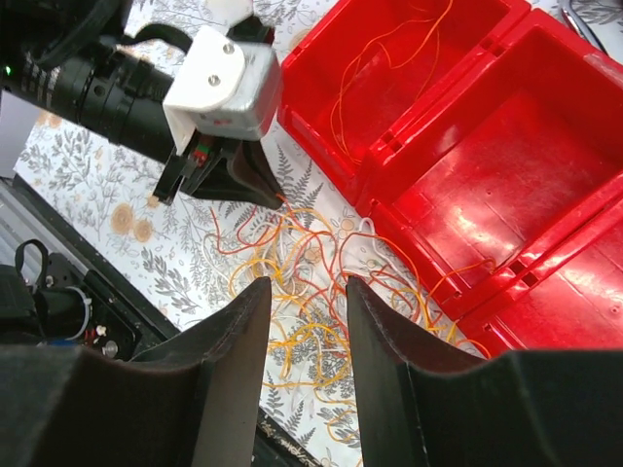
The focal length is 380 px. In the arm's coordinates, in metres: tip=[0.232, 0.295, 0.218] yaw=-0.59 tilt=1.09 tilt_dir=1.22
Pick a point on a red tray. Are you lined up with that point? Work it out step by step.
Red tray: pixel (498, 165)
Where the gripper would land, going straight down: (405, 295)
Gap right in the image ≈ 0.081 m
Gap up in the image ≈ 0.104 m
Image right, in the arm's axes = (cos(yaw), sin(yaw)) = (cos(-0.59), sin(-0.59)) = (0.831, -0.556)
Image up, in the arm's axes = (-sin(yaw), cos(yaw)) = (0.556, 0.831)
Move = gap right × image right + gap up × image up = 0.081 × (0.831, -0.556) + 0.104 × (0.556, 0.831) = (0.125, 0.041) m
New position = tip + move = (0.232, 0.295) + (0.125, 0.041) = (0.357, 0.336) m
Distance to move = √(0.125² + 0.041²) = 0.132 m
Lined up (within 0.02 m)? 0.132 ≥ 0.02, so no
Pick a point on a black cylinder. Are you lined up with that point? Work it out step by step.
Black cylinder: pixel (109, 91)
Where the gripper would land, going straight down: (405, 295)
Gap right in the image ≈ -0.133 m
Gap up in the image ≈ 0.116 m
Image right, in the arm's axes = (cos(yaw), sin(yaw)) = (cos(-0.59), sin(-0.59)) = (0.831, -0.556)
Image up, in the arm's axes = (-sin(yaw), cos(yaw)) = (0.556, 0.831)
Move = gap right × image right + gap up × image up = -0.133 × (0.831, -0.556) + 0.116 × (0.556, 0.831) = (-0.046, 0.170) m
New position = tip + move = (0.232, 0.295) + (-0.046, 0.170) = (0.186, 0.465) m
Distance to move = √((-0.046)² + 0.170²) = 0.176 m
Lined up (within 0.02 m)? 0.176 ≥ 0.02, so no
